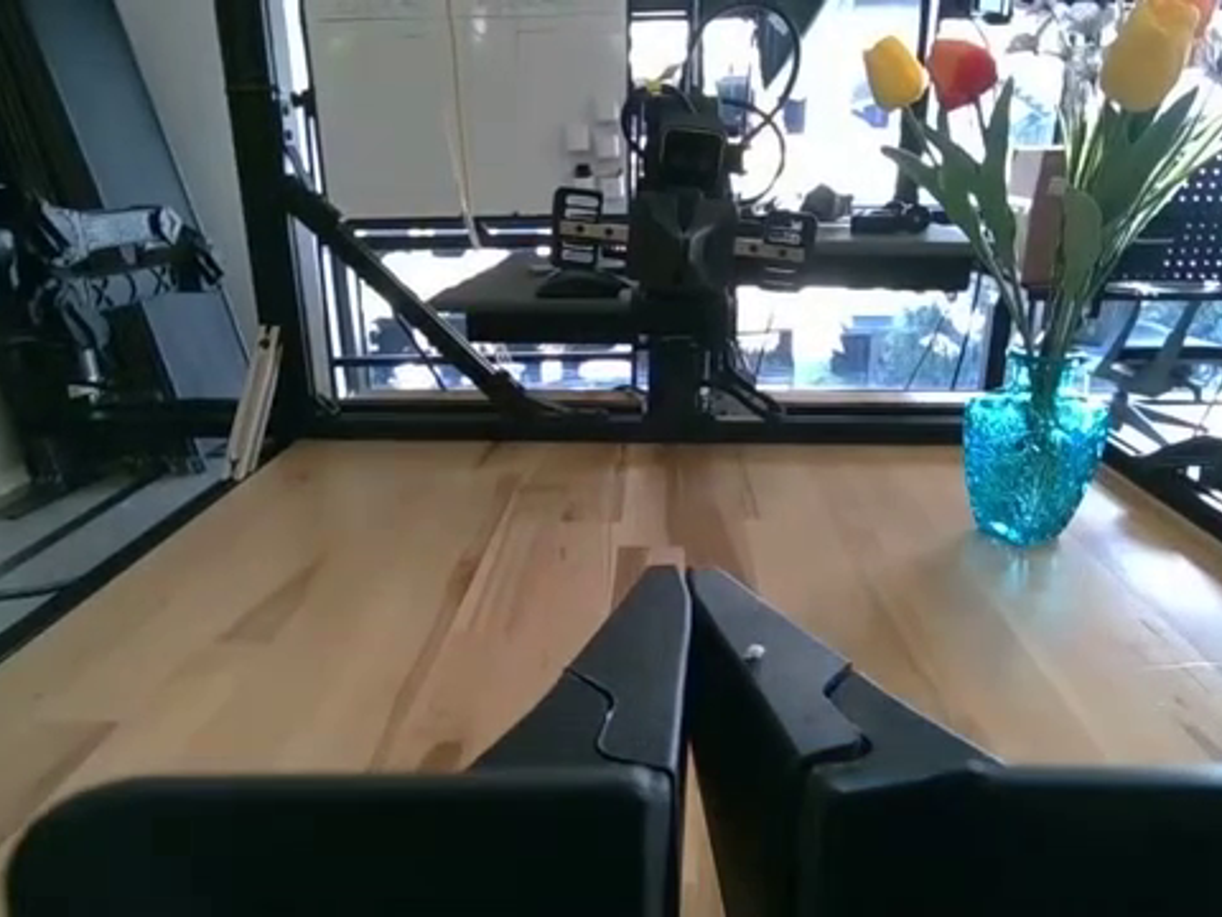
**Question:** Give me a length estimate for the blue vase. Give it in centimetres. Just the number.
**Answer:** 12.3

